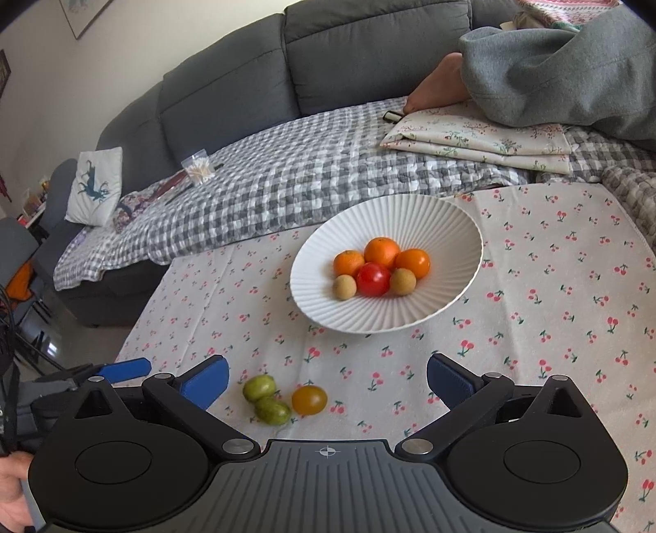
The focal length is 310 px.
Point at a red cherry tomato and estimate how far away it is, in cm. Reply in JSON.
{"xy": [372, 280], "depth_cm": 31.2}
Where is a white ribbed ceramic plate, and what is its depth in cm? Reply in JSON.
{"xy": [431, 224], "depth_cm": 34.7}
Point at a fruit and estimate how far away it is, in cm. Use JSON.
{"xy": [310, 398], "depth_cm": 25.8}
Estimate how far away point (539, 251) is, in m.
0.28
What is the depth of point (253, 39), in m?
0.77
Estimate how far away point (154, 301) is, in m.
0.53
